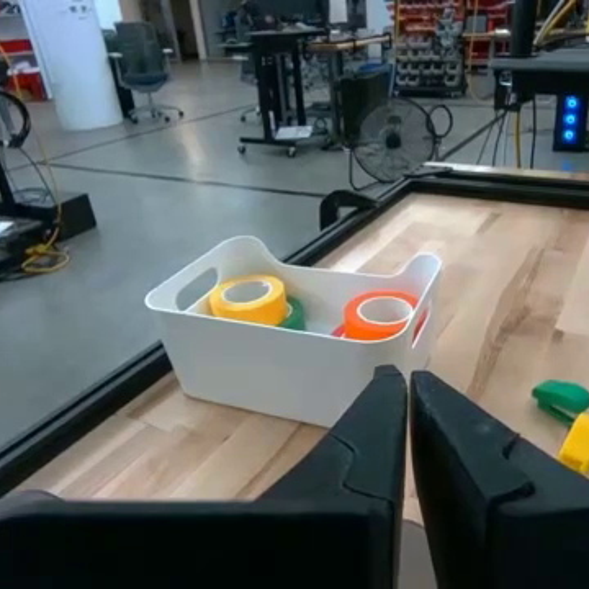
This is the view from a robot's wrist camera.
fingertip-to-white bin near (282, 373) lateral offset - left: 6.1 cm
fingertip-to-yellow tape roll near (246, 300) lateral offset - left: 10.6 cm
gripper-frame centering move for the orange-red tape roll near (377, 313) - right: 0.3 cm, down: 9.4 cm
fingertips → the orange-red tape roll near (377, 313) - 29.8 cm
